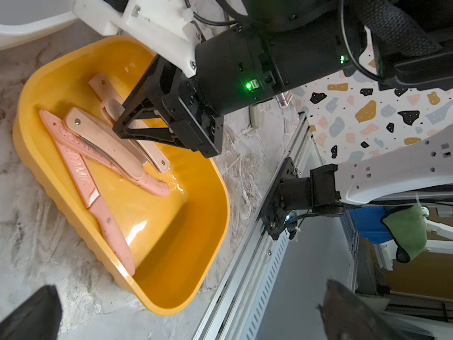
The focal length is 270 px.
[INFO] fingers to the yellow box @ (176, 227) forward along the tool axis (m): 0.198
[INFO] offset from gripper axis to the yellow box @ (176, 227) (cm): left: 2.0, down: 15.4
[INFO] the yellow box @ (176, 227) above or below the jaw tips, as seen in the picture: above
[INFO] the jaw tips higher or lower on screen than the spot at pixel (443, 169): lower
